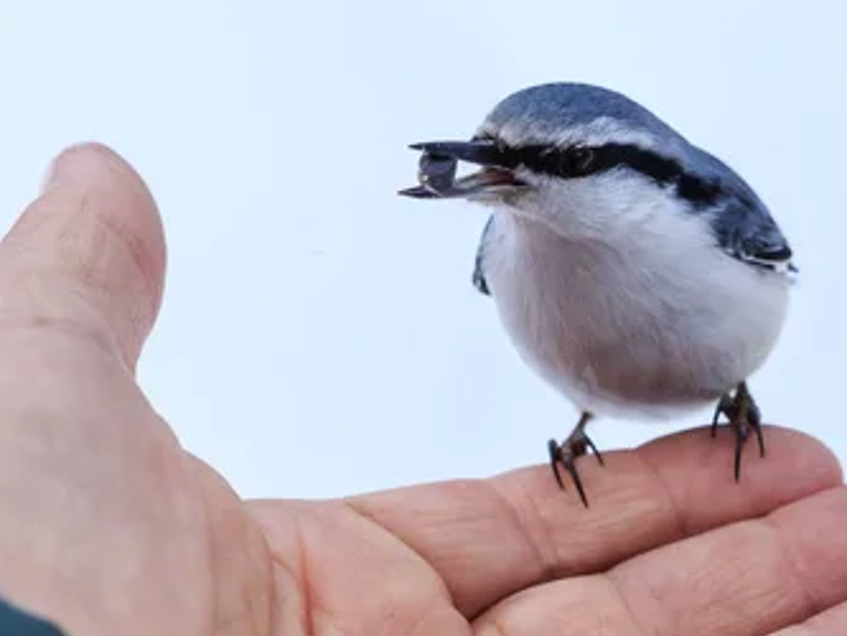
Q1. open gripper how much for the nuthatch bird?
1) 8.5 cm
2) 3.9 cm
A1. 2

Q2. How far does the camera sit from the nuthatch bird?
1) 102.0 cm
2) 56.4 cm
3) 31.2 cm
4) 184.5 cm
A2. 3

